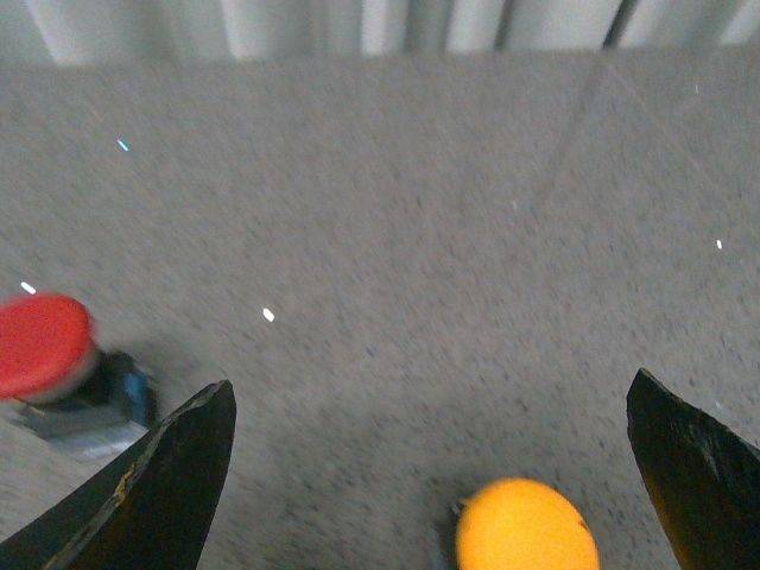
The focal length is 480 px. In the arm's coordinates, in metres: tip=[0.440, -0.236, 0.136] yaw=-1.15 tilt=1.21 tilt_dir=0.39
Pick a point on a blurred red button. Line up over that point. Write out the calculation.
Blurred red button: at (42, 346)
Where the gripper would land: (371, 524)
Offset right in the image ≈ -0.110 m
Offset up in the image ≈ 0.031 m
Image right, in the arm's axes = (cos(yaw), sin(yaw)) = (cos(-1.15), sin(-1.15)) = (0.408, -0.913)
Image up, in the arm's axes = (-sin(yaw), cos(yaw)) = (0.913, 0.408)
Move = offset right * image right + offset up * image up = -0.110 * (0.408, -0.913) + 0.031 * (0.913, 0.408) = (-0.017, 0.113) m
Target = tip + move = (0.440, -0.236) + (-0.017, 0.113) = (0.423, -0.123) m
Distance to move = sqrt((-0.017)^2 + 0.113^2) = 0.114 m
Lined up before moving (within 0.02 m)? 0.114 >= 0.02, so no
